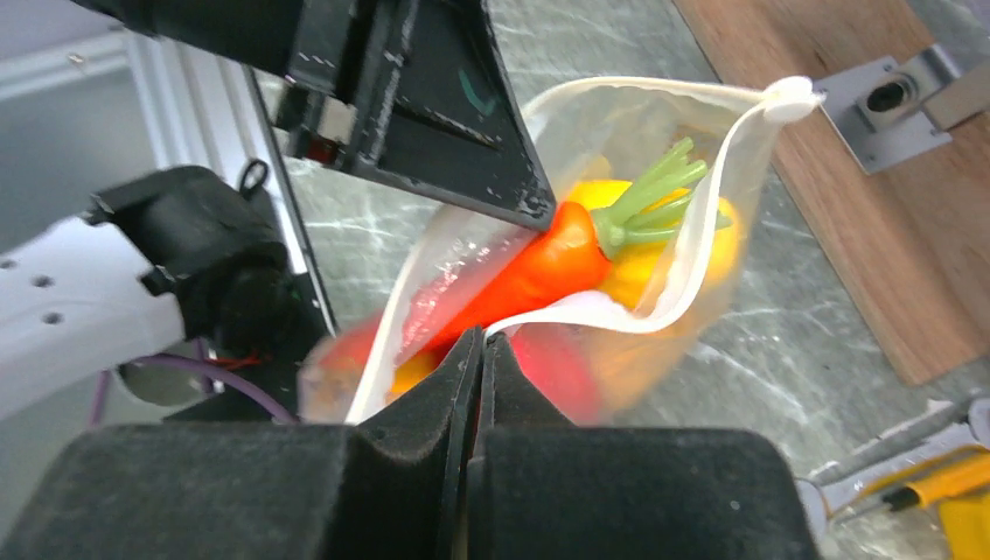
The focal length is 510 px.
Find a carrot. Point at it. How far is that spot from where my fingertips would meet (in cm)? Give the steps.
Where the fingertips would meet: pixel (484, 341), depth ≈ 14.9 cm
Carrot: pixel (562, 265), depth ≈ 19.2 cm
Forward = object depth - fingertip depth = 19.2 - 14.9 = 4.3 cm
Right of the fingertips ≈ 2.8 cm
Down from the fingertips ≈ -2.3 cm
Straight-line distance = sqrt(forward^2 + right^2 + down^2) = sqrt(4.3^2 + 2.8^2 + (-2.3)^2) = 5.6 cm
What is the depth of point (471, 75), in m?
0.162
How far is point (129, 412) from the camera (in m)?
0.356
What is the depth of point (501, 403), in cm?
9.0
